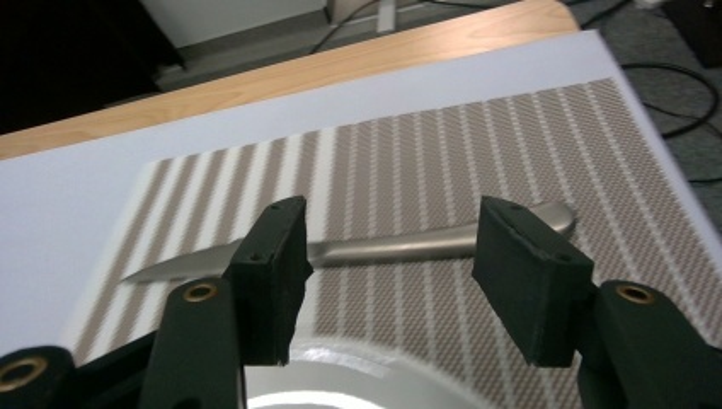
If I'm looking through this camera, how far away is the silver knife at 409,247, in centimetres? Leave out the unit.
17
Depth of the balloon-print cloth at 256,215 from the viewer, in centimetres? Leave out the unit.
not visible
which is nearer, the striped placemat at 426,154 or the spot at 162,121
striped placemat at 426,154
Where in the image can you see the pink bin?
not in this picture
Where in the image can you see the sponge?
no sponge visible
